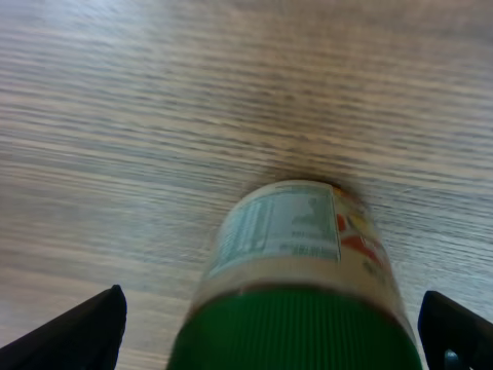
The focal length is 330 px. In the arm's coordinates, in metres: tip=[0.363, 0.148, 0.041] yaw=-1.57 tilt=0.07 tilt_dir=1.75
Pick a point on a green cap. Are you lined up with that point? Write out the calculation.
Green cap: at (282, 328)
Going straight down, the gripper lands at: (281, 214)
Error right in the image ~ 0.004 m
Error up in the image ~ 0.018 m, after correcting for the viewing angle (in raw pixels, the point is below the landing spot)
Image right, in the arm's axes = (cos(yaw), sin(yaw)) = (cos(-1.57), sin(-1.57)) = (0.001, -1.000)
Image up, in the arm's axes = (-sin(yaw), cos(yaw)) = (1.000, 0.001)
Move = error right * image right + error up * image up = 0.004 * (0.001, -1.000) + 0.018 * (1.000, 0.001) = (0.018, -0.004) m
New position = tip + move = (0.363, 0.148) + (0.018, -0.004) = (0.381, 0.144) m
Length of the move = sqrt(0.018**2 + (-0.004)**2) = 0.018 m
Lined up (within 0.02 m)? 0.018 < 0.02, so yes
